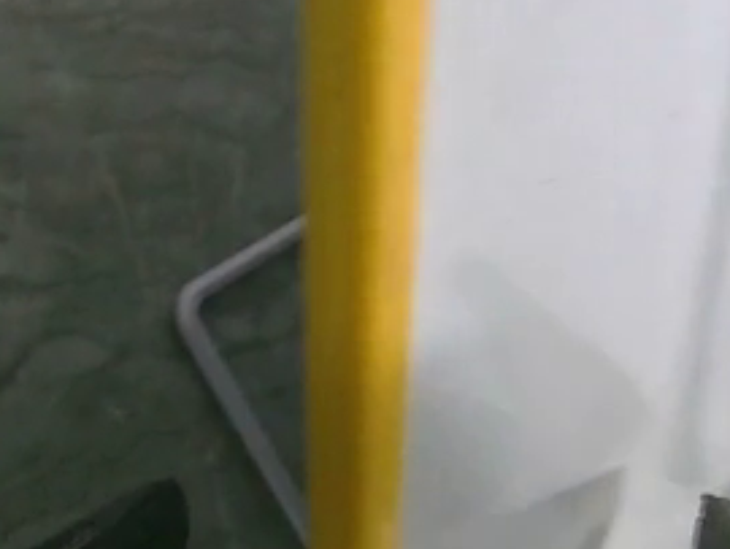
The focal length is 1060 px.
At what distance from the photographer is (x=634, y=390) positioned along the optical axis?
0.149 metres

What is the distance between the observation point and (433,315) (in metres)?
0.080

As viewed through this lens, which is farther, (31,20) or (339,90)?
(31,20)

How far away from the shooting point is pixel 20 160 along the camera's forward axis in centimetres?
21.1

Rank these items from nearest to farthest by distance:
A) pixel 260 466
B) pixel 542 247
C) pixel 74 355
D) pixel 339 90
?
pixel 339 90, pixel 542 247, pixel 74 355, pixel 260 466

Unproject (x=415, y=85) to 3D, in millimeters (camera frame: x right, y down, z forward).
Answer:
(3, -12, 67)

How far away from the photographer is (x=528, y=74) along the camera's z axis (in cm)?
8.2

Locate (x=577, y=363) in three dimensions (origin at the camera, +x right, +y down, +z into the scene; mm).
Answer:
(24, 10, 118)

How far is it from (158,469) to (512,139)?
5.83 inches

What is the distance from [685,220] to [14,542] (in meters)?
0.126

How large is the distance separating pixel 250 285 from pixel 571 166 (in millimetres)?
153

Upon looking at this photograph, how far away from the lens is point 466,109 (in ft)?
0.243

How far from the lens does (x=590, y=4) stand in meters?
0.089

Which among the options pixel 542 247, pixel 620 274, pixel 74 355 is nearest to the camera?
pixel 542 247

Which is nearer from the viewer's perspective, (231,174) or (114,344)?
(114,344)

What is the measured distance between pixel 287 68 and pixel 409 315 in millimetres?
203

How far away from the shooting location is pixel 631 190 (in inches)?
4.56

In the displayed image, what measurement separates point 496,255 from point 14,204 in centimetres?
14.2

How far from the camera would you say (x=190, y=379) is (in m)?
0.224

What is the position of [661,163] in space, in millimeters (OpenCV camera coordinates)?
(34, -13, 122)

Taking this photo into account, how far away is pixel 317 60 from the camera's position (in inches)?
2.55

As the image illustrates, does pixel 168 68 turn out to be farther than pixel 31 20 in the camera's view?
Yes
